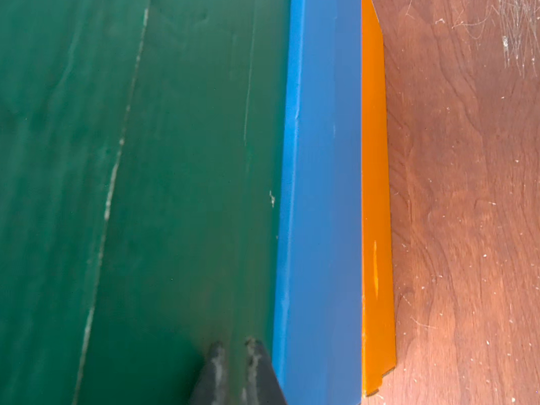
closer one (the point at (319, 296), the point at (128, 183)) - the point at (128, 183)
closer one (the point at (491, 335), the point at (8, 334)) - the point at (8, 334)
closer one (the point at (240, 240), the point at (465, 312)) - the point at (240, 240)
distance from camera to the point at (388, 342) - 298 millimeters
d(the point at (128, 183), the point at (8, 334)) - 33 millimeters
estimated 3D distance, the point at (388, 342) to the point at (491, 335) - 79 millimeters
